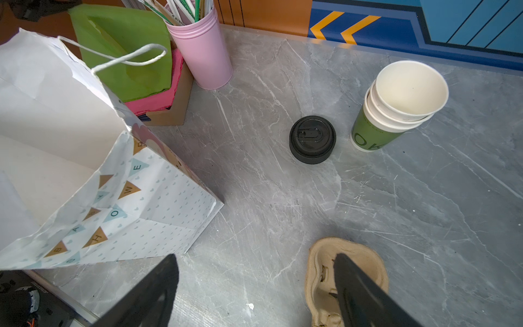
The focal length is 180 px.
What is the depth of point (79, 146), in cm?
30.1
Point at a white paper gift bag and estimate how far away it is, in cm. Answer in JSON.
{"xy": [113, 196], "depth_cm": 14.8}
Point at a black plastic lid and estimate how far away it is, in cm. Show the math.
Pixel: (313, 134)
Opposite edges: (289, 140), (335, 140)
Size in the image = 335 - 289 = 46 px
Real size ≈ 8.8 cm
Depth = focal length * real size / size in the image = 180 * 8.8 / 46 = 34.4 cm
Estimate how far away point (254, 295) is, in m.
0.31
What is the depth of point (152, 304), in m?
0.07
